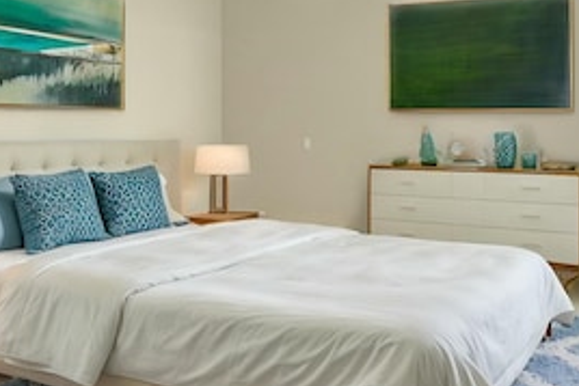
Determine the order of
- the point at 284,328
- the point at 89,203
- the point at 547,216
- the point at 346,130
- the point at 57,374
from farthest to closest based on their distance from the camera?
the point at 346,130 > the point at 547,216 > the point at 89,203 > the point at 57,374 > the point at 284,328

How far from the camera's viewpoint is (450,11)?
5513 mm

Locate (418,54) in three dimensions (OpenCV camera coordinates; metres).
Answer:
(1.04, -1.12, 5.67)

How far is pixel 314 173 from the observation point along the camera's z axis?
6.25 m

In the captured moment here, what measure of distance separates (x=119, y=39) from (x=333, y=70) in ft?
5.99

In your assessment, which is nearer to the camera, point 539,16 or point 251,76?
point 539,16

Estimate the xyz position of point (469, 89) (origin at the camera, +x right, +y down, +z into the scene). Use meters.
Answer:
(1.40, -0.81, 5.50)

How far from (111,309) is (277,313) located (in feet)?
2.41

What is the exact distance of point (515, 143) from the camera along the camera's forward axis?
17.1 feet

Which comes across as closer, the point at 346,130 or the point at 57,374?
the point at 57,374

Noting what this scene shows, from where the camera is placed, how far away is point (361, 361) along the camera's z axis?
2.41 metres

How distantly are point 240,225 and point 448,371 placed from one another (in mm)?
2294

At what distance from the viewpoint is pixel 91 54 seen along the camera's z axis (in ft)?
16.7

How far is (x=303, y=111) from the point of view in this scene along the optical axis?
624cm

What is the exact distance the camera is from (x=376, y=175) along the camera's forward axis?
5.62 m

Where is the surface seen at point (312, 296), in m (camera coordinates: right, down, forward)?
(0.09, 0.39, 2.82)

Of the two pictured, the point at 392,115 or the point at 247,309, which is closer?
the point at 247,309

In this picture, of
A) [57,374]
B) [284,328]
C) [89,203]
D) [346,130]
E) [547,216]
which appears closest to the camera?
[284,328]

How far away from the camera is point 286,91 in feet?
20.6

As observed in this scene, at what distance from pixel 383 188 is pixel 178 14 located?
2.28 metres

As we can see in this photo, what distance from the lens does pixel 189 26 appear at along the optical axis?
613 centimetres

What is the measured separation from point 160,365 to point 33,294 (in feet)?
2.48

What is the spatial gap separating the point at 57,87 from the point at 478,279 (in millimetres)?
3158
